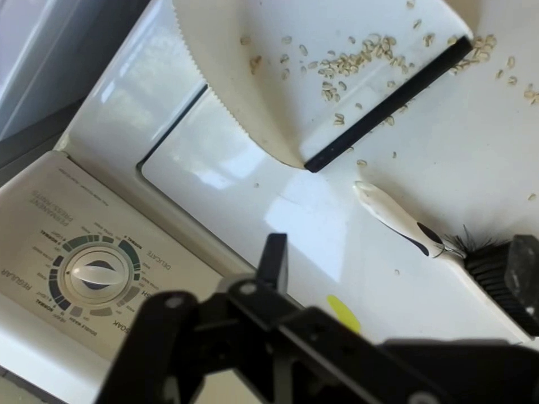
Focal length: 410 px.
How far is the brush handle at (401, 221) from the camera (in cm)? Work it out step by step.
True size ≈ 12.7 cm
Edge pixels: (354, 184), (441, 253)
Size in the image = √((441 - 354)² + (253 - 184)²) = 111 px
Depth = focal length · true size / size in the image = 410 · 12.7 / 111 = 46.9 cm
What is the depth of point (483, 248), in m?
0.46
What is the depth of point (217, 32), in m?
0.35
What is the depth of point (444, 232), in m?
0.46
